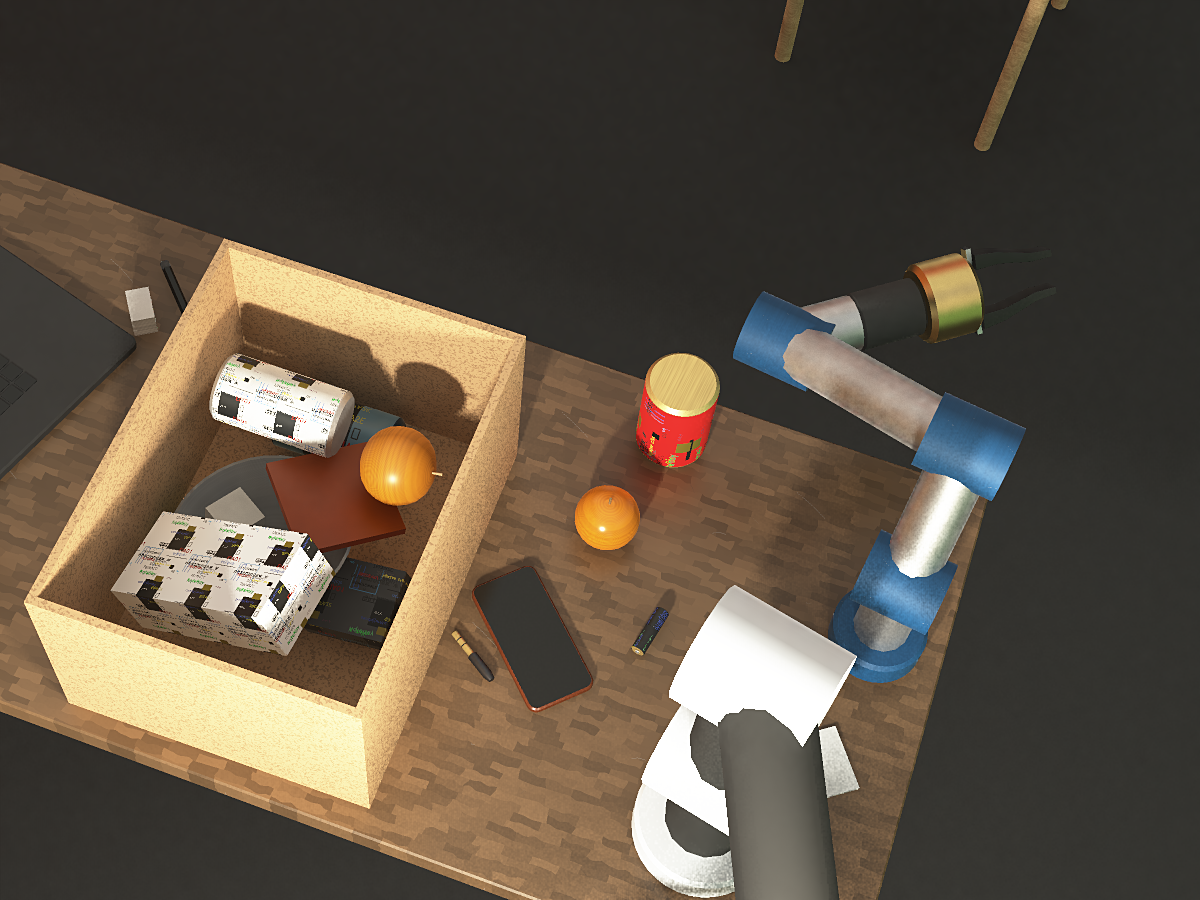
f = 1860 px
**Estimate the camera's range to the box seen at [360, 603].
A) 89 centimetres B) 175 centimetres**
B)

**Depth ordering question: the point at [1129, 599] in front of the point at [487, 476] relative to the camera?
A) Yes B) No**
B)

**Which one is closer to the lens, the point at [779, 809] or the tile seen at [331, 500], in this image?
A) the tile seen at [331, 500] B) the point at [779, 809]**
B)

**depth of the can seen at [677, 409]
A) 83 centimetres B) 181 centimetres**
B)

**Guess how far the point at [333, 618] is from the lens.
A) 101 centimetres B) 175 centimetres C) 303 centimetres D) 58 centimetres**
B)

